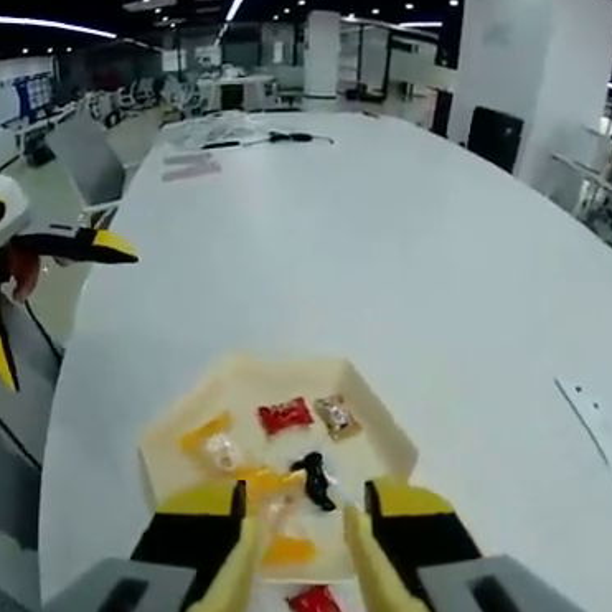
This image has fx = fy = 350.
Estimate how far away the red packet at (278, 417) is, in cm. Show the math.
Physical size ≈ 4.4 cm
Opposite edges: (259, 423), (308, 410)
Apparent size = √((308 - 259)² + (423 - 410)²) = 51 px
Distance = focal length × physical size / apparent size = 350 × 4.4 / 51 = 30.2 cm
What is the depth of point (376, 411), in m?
0.28
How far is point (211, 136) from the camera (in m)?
0.97
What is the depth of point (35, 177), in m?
3.27
